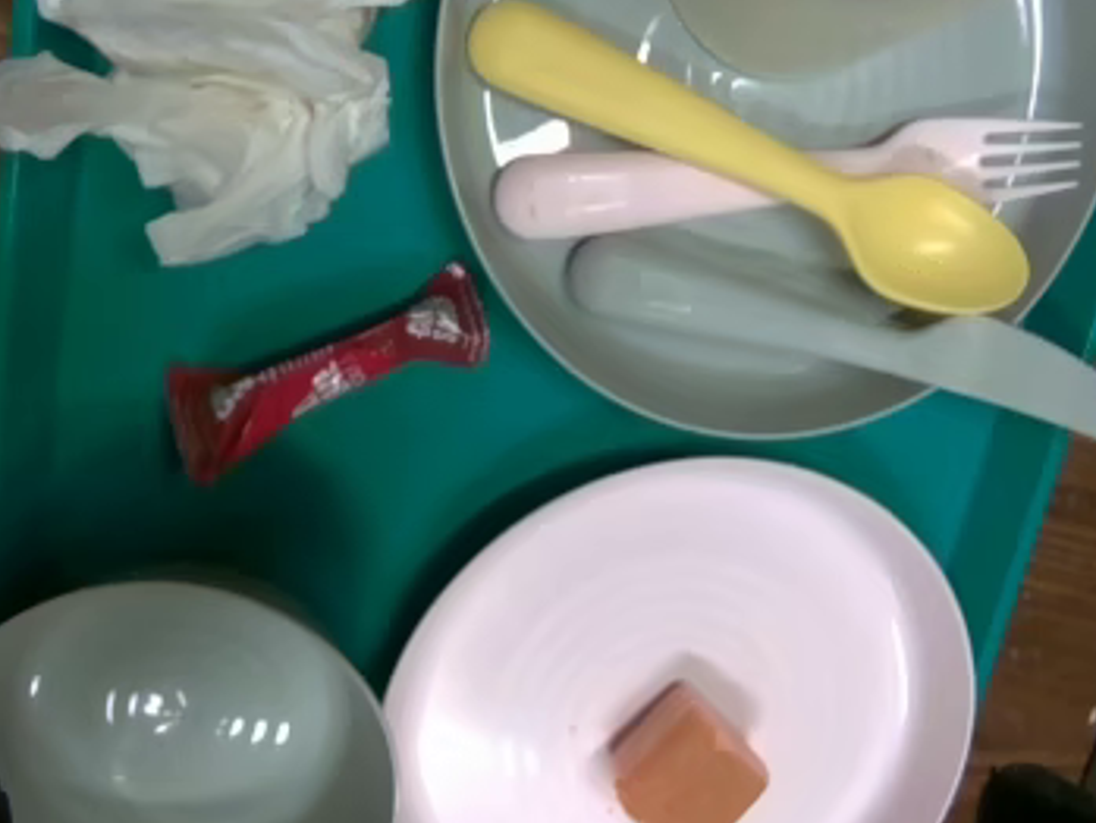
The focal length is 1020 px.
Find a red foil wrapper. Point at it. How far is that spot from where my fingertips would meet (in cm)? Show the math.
Where the fingertips would meet: pixel (481, 801), depth: about 9.5 cm
Red foil wrapper: pixel (227, 406), depth: about 25.3 cm
Ahead = object depth - fingertip depth = 25.3 - 9.5 = 15.8 cm
Right of the fingertips: about -6.4 cm
Down from the fingertips: about -4.2 cm
Total distance = sqrt(ahead^2 + right^2 + down^2) = sqrt(15.8^2 + (-6.4)^2 + (-4.2)^2) = 17.6 cm
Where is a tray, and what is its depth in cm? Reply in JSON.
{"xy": [387, 485], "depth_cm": 28.9}
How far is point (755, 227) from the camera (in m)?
0.278
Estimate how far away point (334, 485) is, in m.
0.287
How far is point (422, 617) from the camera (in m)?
0.302
